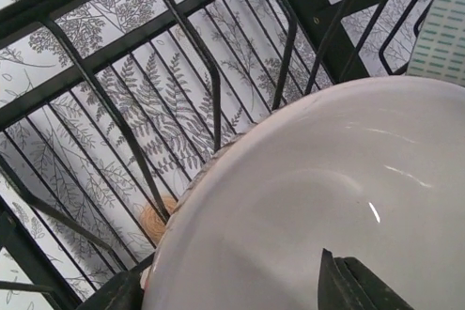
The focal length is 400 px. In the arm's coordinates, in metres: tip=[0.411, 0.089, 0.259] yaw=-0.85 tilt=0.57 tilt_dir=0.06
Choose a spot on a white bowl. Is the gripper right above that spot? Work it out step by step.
White bowl: at (394, 173)
Going straight down, the gripper lands at: (210, 272)
Gap right in the image ≈ 0.056 m
Gap up in the image ≈ 0.025 m
Image right, in the arm's axes = (cos(yaw), sin(yaw)) = (cos(-0.85), sin(-0.85)) = (0.660, -0.751)
Image up, in the arm's axes = (-sin(yaw), cos(yaw)) = (0.751, 0.660)
Move = gap right × image right + gap up × image up = 0.056 × (0.660, -0.751) + 0.025 × (0.751, 0.660) = (0.056, -0.026) m
New position = tip + move = (0.411, 0.089) + (0.056, -0.026) = (0.467, 0.063) m
Distance to move = √(0.056² + (-0.026)²) = 0.062 m
Lined up (within 0.02 m)? 0.062 ≥ 0.02, so no
